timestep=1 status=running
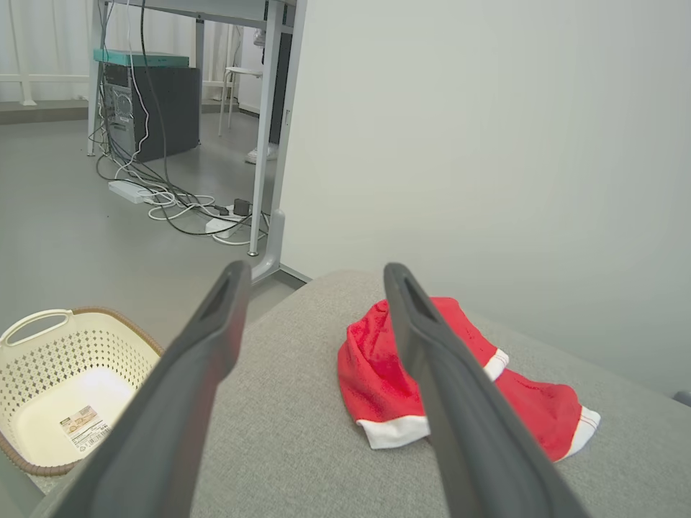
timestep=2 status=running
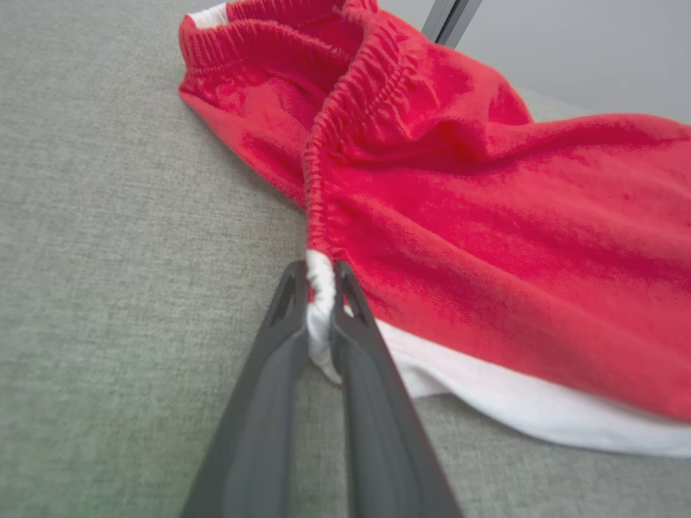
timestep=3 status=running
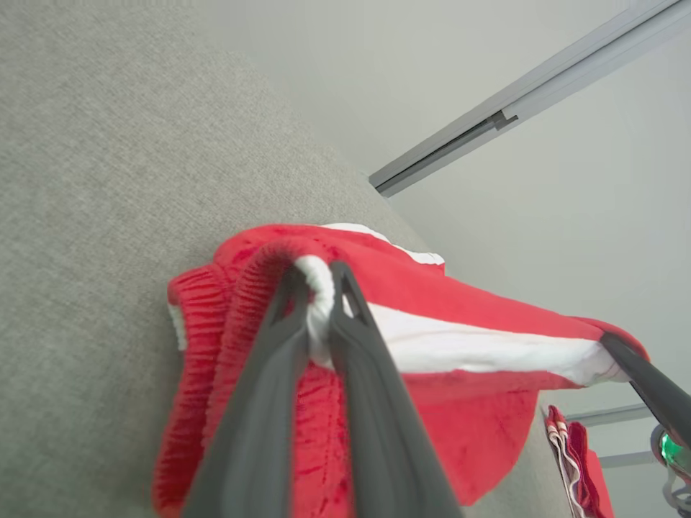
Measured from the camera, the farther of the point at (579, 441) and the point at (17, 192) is the point at (579, 441).
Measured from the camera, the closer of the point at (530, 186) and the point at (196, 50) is the point at (196, 50).
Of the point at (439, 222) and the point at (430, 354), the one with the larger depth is the point at (439, 222).
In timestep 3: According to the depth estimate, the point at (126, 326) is twelve centimetres from the camera.
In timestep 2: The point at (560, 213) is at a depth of twelve centimetres.
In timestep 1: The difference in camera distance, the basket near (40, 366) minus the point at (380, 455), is twenty-six centimetres.
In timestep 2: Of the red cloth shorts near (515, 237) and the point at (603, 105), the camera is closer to the red cloth shorts near (515, 237).
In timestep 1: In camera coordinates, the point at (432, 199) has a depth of seventy-eight centimetres.
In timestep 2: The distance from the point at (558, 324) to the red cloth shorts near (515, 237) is three centimetres.
